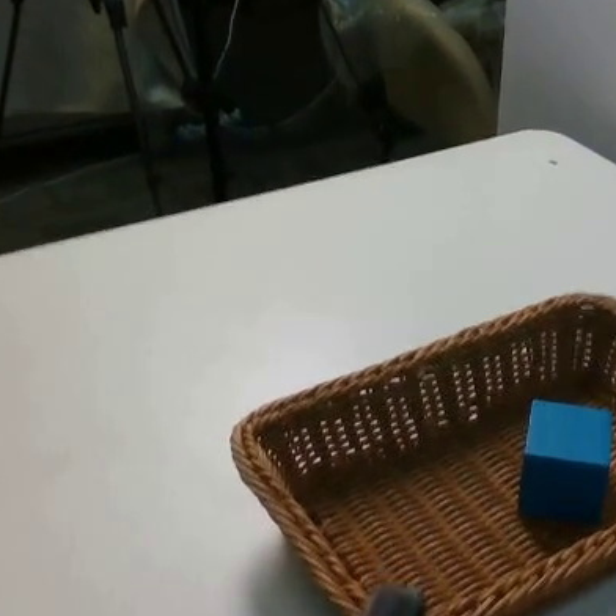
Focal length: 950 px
Suppose the robot's fingers can barely span the blue cube at <564, 458>. Would they span the basket at <263, 465>?
A. yes
B. no
Answer:
B. no
Would a sleeve tailored to the blue cube at <564, 458> be too loose on the basket at <263, 465>?
A. yes
B. no
Answer:
B. no
